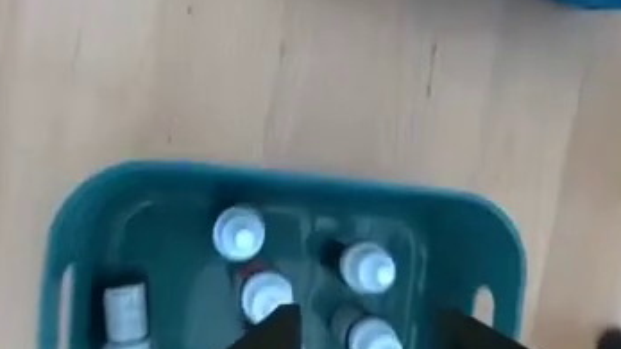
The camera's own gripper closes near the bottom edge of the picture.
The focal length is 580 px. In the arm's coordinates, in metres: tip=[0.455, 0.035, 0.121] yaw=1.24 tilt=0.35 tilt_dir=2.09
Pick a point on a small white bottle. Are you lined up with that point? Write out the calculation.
Small white bottle: pixel (365, 260)
Where the gripper would land: (266, 247)
Offset right in the image ≈ 0.030 m
Offset up in the image ≈ 0.000 m
Image right, in the arm's axes = (cos(yaw), sin(yaw)) = (cos(1.24), sin(1.24)) = (0.325, 0.946)
Image up, in the arm's axes = (-sin(yaw), cos(yaw)) = (-0.946, 0.325)
Move = offset right × image right + offset up × image up = 0.030 × (0.325, 0.946) + 0.000 × (-0.946, 0.325) = (0.010, 0.028) m
Goal = tip + move = (0.455, 0.035) + (0.010, 0.028) = (0.465, 0.063) m
Length of the move = √(0.010² + 0.028²) = 0.030 m
Lined up (within 0.02 m)? 0.030 ≥ 0.02, so no
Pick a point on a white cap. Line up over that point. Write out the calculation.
White cap: pixel (238, 228)
Where the gripper would land: (266, 247)
Offset right in the image ≈ -0.015 m
Offset up in the image ≈ 0.012 m
Image right, in the arm's axes = (cos(yaw), sin(yaw)) = (cos(1.24), sin(1.24)) = (0.325, 0.946)
Image up, in the arm's axes = (-sin(yaw), cos(yaw)) = (-0.946, 0.325)
Move = offset right × image right + offset up × image up = -0.015 × (0.325, 0.946) + 0.012 × (-0.946, 0.325) = (-0.016, -0.010) m
Goal = tip + move = (0.455, 0.035) + (-0.016, -0.010) = (0.439, 0.025) m
Length of the move = √((-0.016)² + (-0.010)²) = 0.019 m
Already lined up (within 0.02 m)? 0.019 < 0.02, so yes
